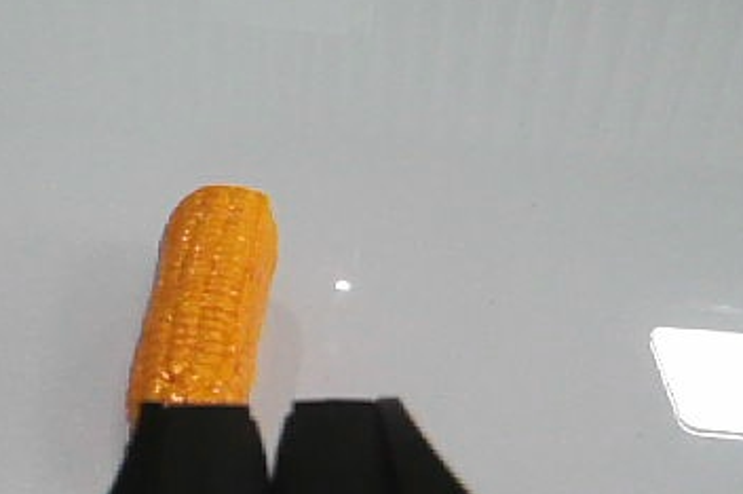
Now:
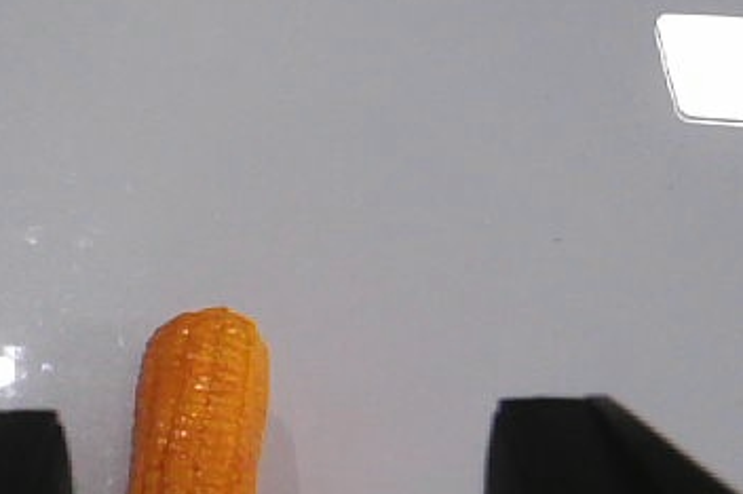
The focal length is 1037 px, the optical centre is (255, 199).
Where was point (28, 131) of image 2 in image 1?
[70, 125]
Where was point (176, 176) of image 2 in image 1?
[197, 154]
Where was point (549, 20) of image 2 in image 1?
[522, 80]
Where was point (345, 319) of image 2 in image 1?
[345, 241]
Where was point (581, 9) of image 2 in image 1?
[549, 75]
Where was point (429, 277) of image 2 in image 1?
[420, 220]
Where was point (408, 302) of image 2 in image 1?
[401, 233]
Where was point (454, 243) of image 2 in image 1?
[442, 201]
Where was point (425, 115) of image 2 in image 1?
[415, 128]
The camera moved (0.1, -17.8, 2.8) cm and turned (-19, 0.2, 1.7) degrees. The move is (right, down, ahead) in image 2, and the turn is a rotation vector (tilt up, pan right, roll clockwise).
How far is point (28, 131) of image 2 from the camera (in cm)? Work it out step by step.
In image 1: (70, 125)
Lens distortion: small
Without the rotation = (70, 125) rotated by (19, -0.2, -1.7) degrees = (43, -237)
Parallax in y = -237 − 131 = -368 px
Pixels from centre = -237 − 199 = -436 px
Depth = (focal length × move down − pixels from centre × move ahead) / parallax = (1037 × (-17.8) − (-436) × 2.8) / (-368) = (-18458.6 − (-1220.8)) / (-368) = -17237.8 / (-368) = 46.8 cm
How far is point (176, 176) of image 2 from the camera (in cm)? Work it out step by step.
In image 1: (197, 154)
Lens distortion: small
Without the rotation = (197, 154) rotated by (19, -0.2, -1.7) degrees = (182, -207)
Parallax in y = -207 − 176 = -383 px
Pixels from centre = -207 − 199 = -406 px
Depth = (focal length × move down − pixels from centre × move ahead) / parallax = (1037 × (-17.8) − (-406) × 2.8) / (-383) = (-18458.6 − (-1136.8)) / (-383) = -17321.8 / (-383) = 45.2 cm
